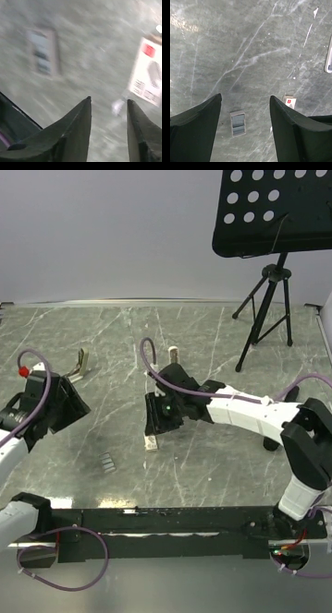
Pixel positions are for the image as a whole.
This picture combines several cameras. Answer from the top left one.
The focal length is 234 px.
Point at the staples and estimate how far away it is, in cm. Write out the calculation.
Pixel: (43, 51)
Opposite edges: (40, 26), (47, 76)
Size in the image = sqrt((47 - 40)^2 + (76 - 26)^2) = 50 px
Real size ≈ 5.5 cm
Distance from the camera = focal length * real size / size in the image = 234 * 5.5 / 50 = 25.7 cm
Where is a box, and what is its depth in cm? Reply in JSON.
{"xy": [155, 70], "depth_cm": 19.0}
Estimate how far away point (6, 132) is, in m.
0.381
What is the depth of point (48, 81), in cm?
28.7
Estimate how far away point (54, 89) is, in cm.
28.8
